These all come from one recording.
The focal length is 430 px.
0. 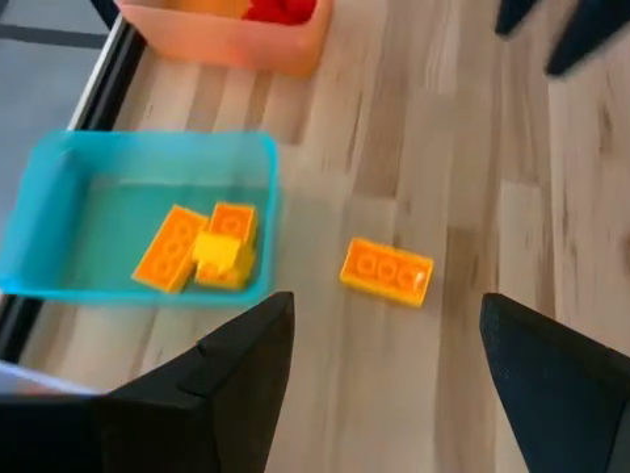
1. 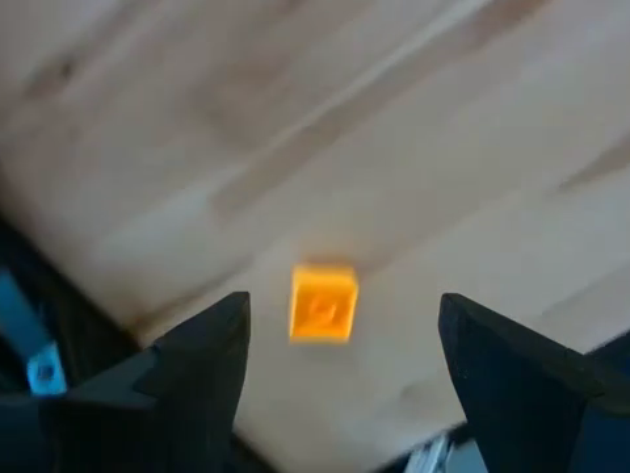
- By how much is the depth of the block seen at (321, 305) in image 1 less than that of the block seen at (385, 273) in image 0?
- 100 mm.
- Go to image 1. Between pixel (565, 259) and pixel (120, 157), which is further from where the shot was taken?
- Pixel (565, 259).
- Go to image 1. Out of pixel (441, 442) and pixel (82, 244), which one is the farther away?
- Pixel (441, 442).
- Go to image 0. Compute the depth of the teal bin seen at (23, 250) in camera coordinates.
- About 323 mm.
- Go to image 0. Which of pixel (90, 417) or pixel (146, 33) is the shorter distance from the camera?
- Pixel (90, 417).
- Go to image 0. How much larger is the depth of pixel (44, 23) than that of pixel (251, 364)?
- About 1698 mm.
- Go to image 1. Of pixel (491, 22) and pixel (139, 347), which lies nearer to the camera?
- Pixel (491, 22).
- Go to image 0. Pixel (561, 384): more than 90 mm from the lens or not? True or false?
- False.
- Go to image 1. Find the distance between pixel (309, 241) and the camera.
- About 230 mm.
